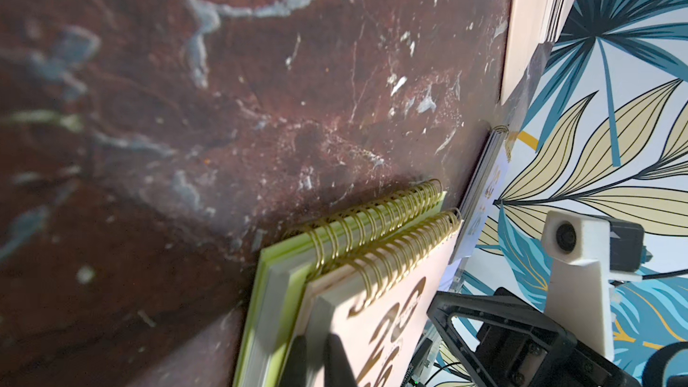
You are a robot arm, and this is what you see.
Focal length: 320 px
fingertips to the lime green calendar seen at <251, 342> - 2 cm.
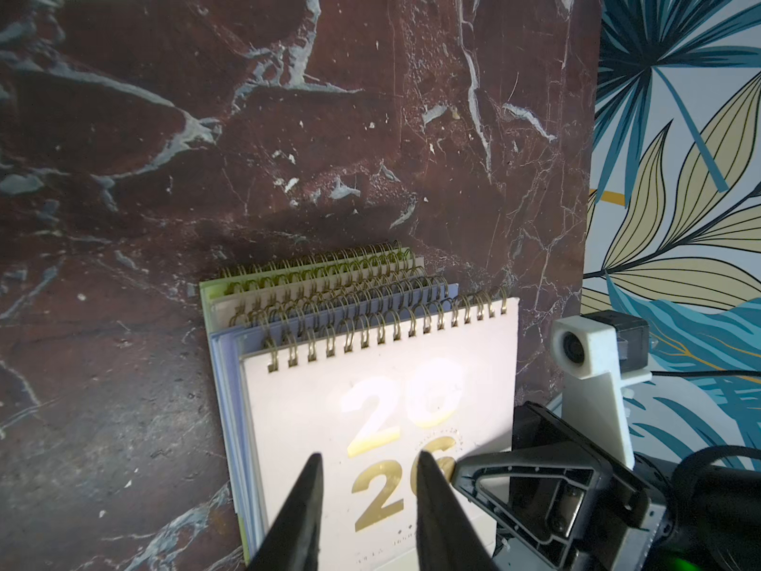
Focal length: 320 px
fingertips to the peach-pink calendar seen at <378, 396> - 7 cm.
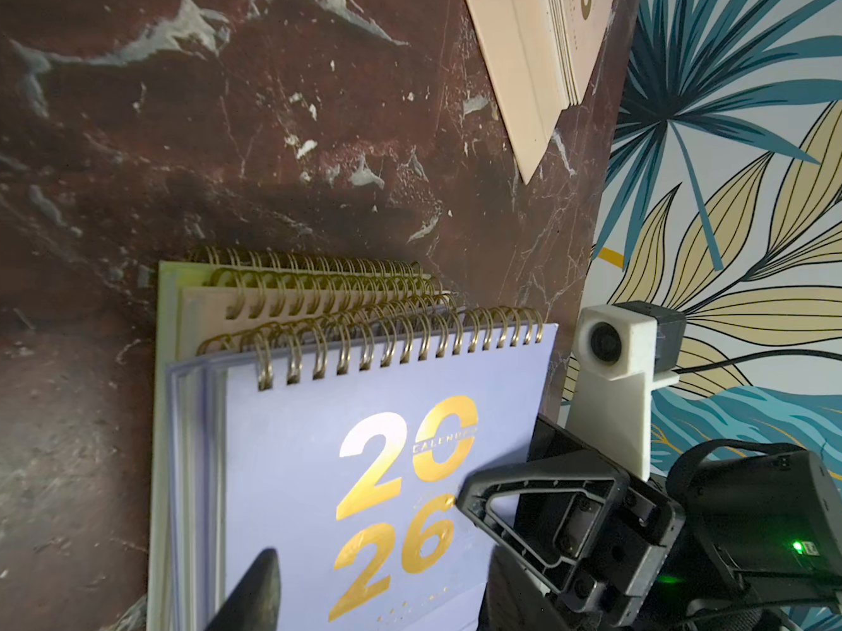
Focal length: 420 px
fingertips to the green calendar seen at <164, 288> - 10 cm.
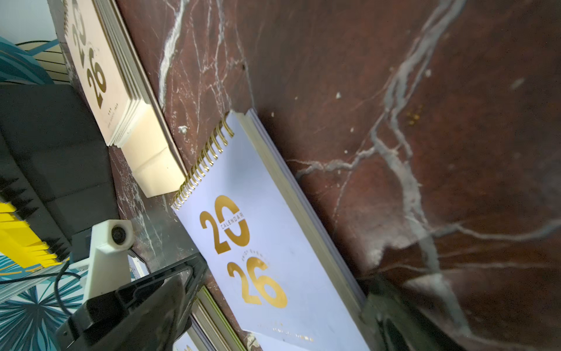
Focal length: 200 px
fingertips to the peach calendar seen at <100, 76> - 25 cm.
